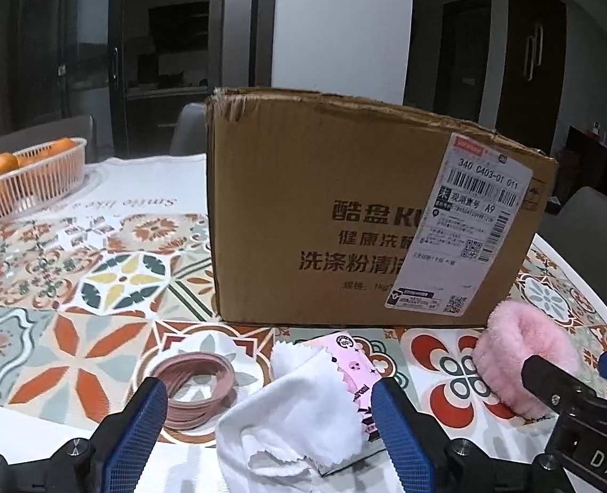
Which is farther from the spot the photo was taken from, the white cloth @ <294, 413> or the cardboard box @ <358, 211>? the cardboard box
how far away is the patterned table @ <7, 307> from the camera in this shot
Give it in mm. about 199 millimetres
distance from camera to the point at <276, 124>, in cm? about 15.4 centimetres
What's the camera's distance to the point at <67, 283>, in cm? about 23.9 centimetres
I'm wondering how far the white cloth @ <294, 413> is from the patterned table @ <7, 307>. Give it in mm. about 270 millimetres
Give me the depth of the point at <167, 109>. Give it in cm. about 295.0 centimetres
